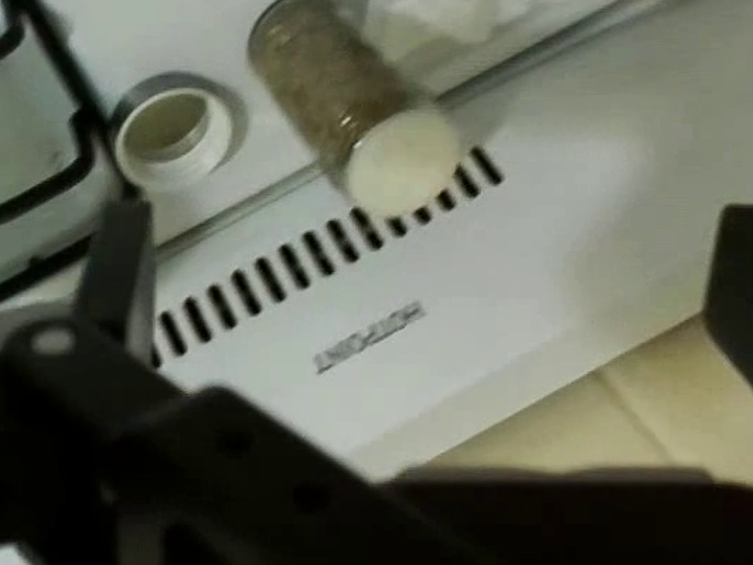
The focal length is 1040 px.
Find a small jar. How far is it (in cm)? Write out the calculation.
Position in the image: (330, 84)
Endpoints: (307, 147), (391, 63)
Span in pixels = √((391 − 307)² + (147 − 63)²) = 119 px
Actual span ≈ 4.0 cm
Depth = focal length × actual span ÷ span in pixels = 1040 × 4.0 ÷ 119 = 35.0 cm
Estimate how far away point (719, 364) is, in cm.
40.1
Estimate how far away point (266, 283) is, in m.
0.411
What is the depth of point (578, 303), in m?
0.389
